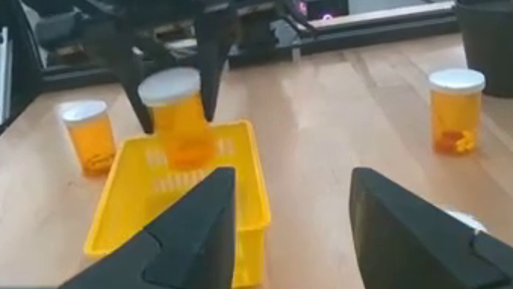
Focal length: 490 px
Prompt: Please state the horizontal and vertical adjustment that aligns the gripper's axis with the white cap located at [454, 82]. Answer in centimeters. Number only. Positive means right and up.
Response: (16.2, -6.4)

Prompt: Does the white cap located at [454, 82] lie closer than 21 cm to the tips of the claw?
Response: nope

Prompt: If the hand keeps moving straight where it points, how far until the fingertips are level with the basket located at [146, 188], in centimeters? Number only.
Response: 26.0

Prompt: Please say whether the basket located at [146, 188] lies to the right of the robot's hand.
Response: nope

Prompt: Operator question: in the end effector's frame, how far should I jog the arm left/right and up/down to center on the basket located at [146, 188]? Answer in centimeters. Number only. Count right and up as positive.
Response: (-9.8, -14.0)

